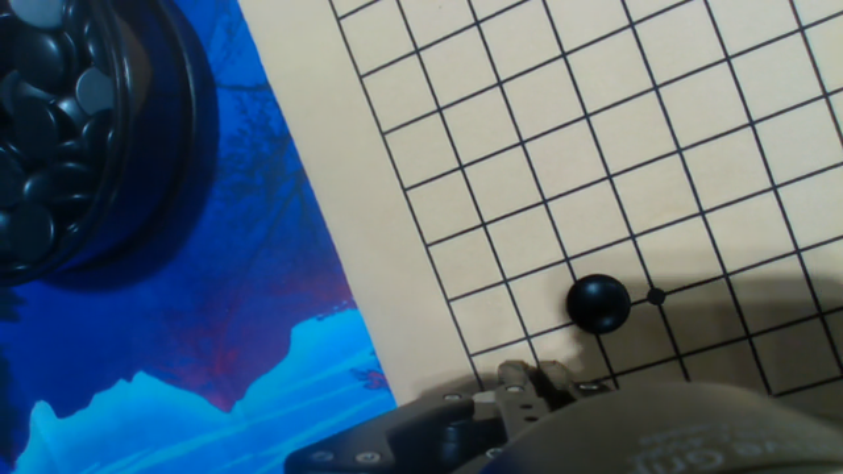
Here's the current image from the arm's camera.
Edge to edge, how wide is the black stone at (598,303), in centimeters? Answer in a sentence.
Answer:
The breadth of the black stone at (598,303) is about 2.2 centimeters.
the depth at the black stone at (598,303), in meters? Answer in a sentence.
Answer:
The camera is separated from the black stone at (598,303) by 0.212 meters.
